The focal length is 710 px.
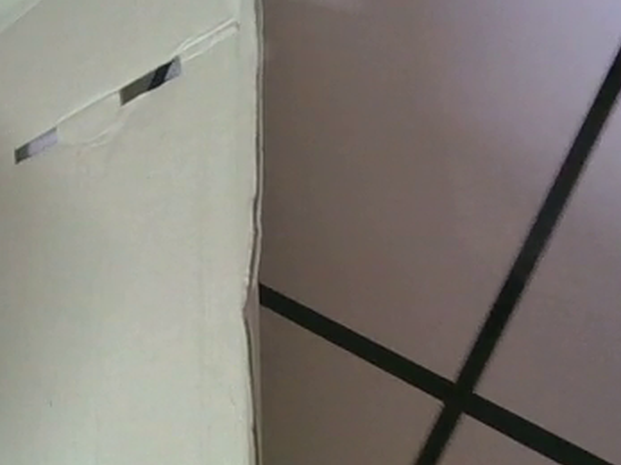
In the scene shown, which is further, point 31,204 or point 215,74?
point 31,204

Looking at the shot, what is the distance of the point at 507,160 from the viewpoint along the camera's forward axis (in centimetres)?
13.5

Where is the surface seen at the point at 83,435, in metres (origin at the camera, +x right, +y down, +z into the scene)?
(-0.051, 0.046, 0.153)

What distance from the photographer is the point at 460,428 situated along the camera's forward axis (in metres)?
0.127

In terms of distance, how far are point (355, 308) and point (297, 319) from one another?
0.042 ft

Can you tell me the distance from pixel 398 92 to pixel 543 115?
0.095 feet

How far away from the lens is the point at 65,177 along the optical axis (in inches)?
6.93

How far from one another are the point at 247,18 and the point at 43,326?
0.088 meters

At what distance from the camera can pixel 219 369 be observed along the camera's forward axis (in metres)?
0.138

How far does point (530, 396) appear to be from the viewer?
12.3 cm

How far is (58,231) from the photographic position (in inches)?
6.82

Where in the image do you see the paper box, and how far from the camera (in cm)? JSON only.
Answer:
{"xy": [101, 387], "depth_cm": 15.3}

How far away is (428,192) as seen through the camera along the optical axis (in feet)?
0.459

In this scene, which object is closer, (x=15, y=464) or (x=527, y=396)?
(x=527, y=396)

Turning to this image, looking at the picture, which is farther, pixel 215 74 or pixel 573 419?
pixel 215 74

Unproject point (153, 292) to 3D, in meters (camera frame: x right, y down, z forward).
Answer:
(-0.034, 0.013, 0.151)

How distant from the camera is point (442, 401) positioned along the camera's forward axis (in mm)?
129

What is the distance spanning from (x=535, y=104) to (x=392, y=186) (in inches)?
1.17
